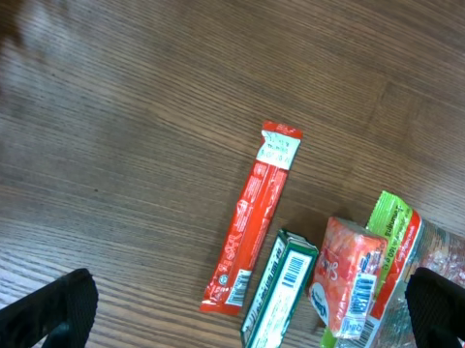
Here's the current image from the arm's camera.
The range from the camera to the green box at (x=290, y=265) is 223 millimetres.
Moving straight along its axis, the tool tip reaches the level of the red stick pack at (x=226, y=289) after 107 millimetres.
The left/right displacement of the green box relative to the tool tip is 27 millimetres to the right.
Seen from the wrist camera, the red stick pack sits off the gripper axis vertically, at 113 millimetres down.
Laterally, the red stick pack lies away from the gripper tips by 20 millimetres to the left.
